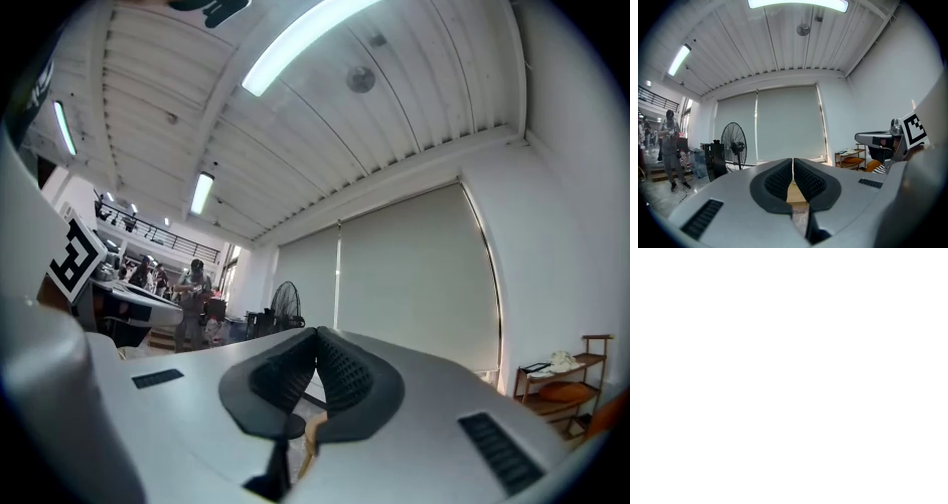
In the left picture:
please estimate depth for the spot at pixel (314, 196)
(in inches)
103.3 in
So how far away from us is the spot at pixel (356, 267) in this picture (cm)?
209.4 cm
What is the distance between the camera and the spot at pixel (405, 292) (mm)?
1527 mm
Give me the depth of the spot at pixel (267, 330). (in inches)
85.2 in
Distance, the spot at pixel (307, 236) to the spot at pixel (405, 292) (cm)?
215.3 cm
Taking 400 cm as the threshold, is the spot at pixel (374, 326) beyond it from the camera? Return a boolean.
false
